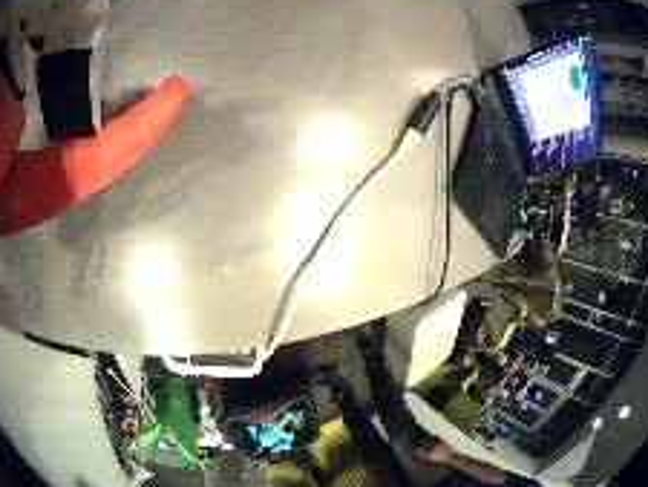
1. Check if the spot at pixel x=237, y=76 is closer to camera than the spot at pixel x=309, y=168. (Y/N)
Y
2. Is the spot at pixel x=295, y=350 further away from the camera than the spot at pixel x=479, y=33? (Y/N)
Y
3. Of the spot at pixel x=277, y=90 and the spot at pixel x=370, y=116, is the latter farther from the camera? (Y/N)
Y
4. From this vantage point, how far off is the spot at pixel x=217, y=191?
14.0 centimeters
